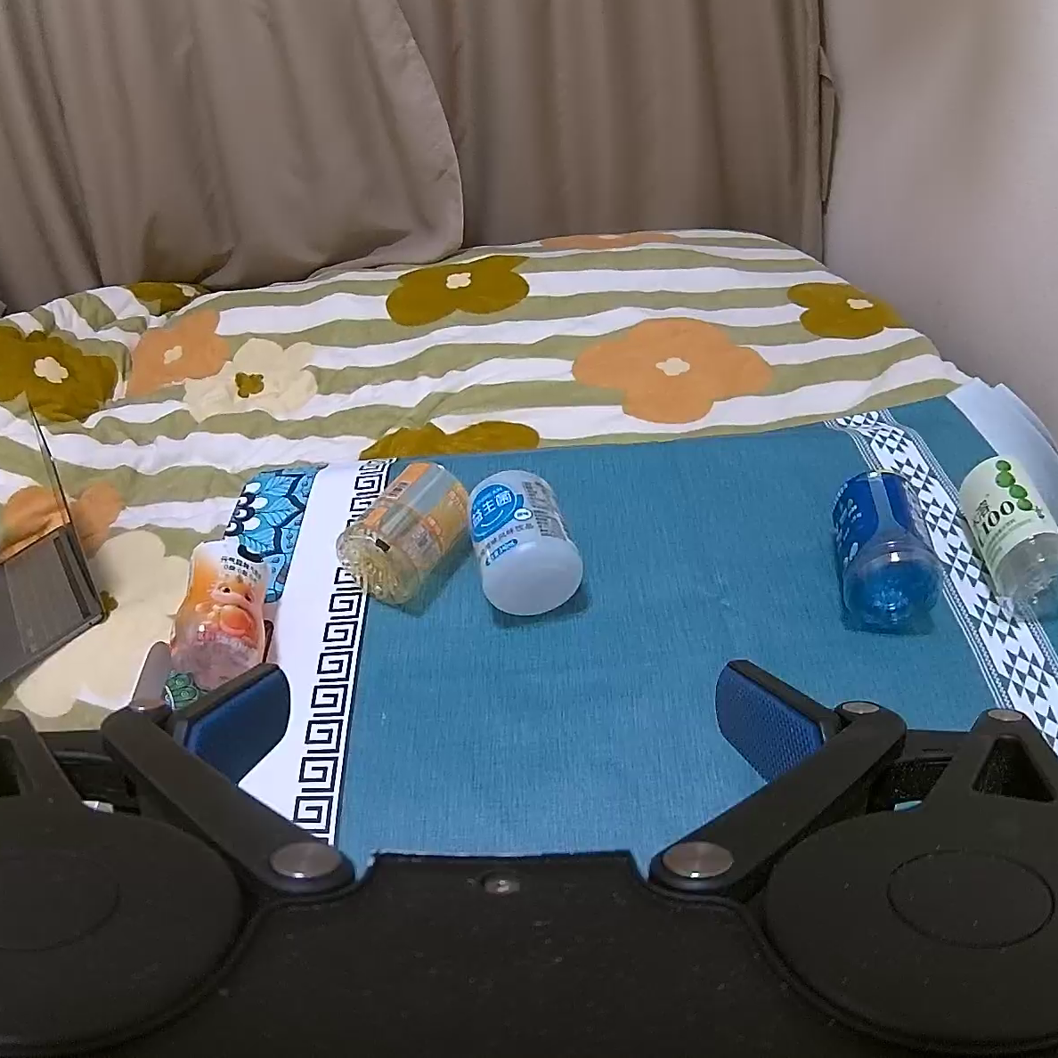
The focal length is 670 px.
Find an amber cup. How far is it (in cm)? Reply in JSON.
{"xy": [401, 538], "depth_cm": 40.3}
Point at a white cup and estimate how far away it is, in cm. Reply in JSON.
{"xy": [525, 542], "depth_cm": 37.8}
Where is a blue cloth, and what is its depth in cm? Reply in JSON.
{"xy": [650, 614], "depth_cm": 40.5}
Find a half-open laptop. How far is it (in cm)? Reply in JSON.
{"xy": [36, 605], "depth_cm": 70.6}
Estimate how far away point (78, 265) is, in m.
1.31
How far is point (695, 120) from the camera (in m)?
1.30
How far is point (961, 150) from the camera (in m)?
0.83
